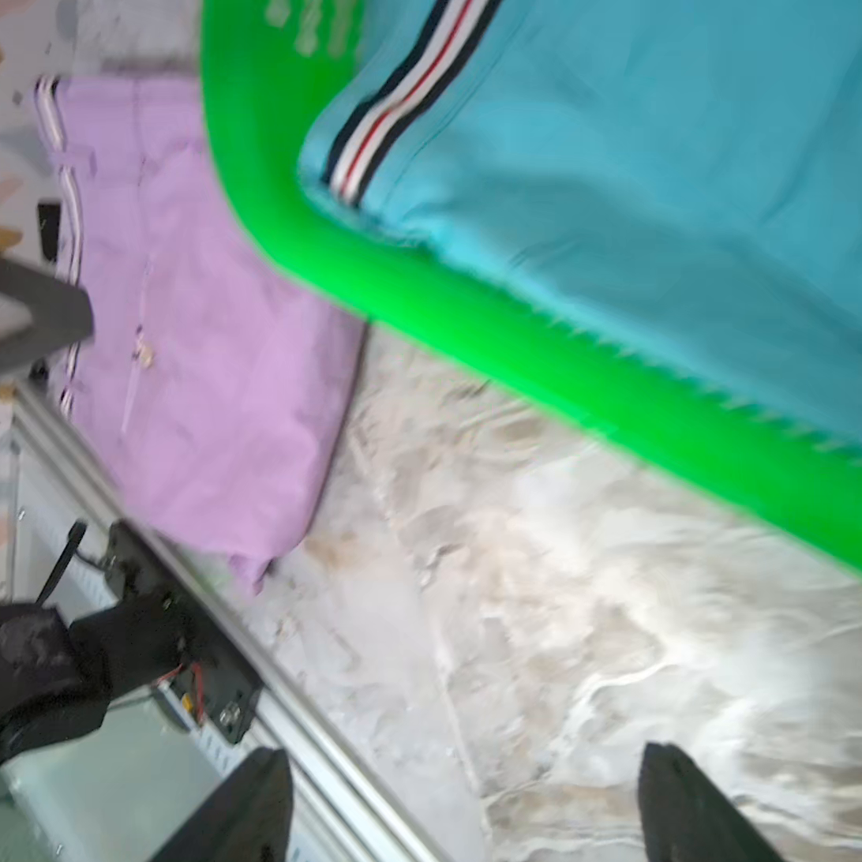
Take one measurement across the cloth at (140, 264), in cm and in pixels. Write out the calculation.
Actual span: about 31.9 cm
Opposite edges: (39, 117), (312, 513)
Apparent span = sqrt((312 - 39)^2 + (513 - 117)^2) = 481 px
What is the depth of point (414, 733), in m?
0.315
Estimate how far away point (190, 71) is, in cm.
33.4
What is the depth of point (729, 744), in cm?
22.0
